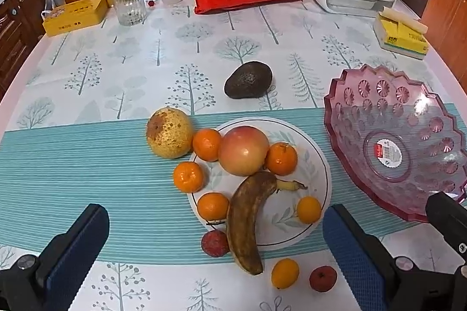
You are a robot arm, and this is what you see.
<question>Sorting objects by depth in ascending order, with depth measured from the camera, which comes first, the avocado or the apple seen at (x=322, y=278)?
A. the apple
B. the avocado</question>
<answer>A</answer>
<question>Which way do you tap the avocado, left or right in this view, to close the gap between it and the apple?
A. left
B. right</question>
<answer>B</answer>
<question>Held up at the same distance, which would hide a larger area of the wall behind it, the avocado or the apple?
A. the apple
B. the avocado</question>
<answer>B</answer>
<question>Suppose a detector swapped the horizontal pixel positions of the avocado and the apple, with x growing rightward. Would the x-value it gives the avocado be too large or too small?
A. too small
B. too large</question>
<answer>B</answer>
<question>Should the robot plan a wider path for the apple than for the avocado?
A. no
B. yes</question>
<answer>A</answer>
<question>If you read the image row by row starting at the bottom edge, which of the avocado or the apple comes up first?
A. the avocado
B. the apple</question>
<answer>B</answer>
